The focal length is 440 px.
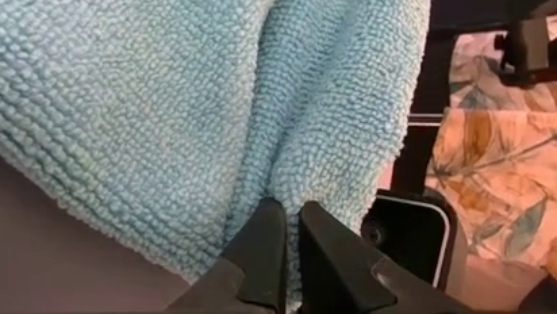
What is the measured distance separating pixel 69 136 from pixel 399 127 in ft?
0.26

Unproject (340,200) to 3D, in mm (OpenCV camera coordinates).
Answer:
(15, 11, 111)

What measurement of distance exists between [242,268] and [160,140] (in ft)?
0.14

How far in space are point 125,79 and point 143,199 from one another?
0.03 metres

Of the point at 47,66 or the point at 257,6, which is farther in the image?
the point at 257,6

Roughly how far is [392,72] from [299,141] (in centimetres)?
3.2

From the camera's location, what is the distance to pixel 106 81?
0.297 feet

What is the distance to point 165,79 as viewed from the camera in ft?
0.33

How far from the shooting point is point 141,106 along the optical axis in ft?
0.32

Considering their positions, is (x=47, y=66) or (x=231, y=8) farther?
(x=231, y=8)

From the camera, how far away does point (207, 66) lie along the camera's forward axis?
0.11m

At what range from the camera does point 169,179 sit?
0.328 feet

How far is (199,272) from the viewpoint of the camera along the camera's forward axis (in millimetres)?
104

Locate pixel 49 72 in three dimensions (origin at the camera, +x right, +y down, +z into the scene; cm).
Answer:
(-4.4, -1.6, 8.0)

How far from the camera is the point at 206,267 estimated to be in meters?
0.10

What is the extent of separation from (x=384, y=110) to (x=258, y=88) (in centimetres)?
3.3

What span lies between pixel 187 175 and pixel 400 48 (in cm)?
6.6

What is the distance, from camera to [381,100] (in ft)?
0.38

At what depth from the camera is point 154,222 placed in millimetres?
97

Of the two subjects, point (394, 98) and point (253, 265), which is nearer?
point (253, 265)

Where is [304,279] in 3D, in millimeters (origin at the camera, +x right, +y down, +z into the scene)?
(5, 25, 91)
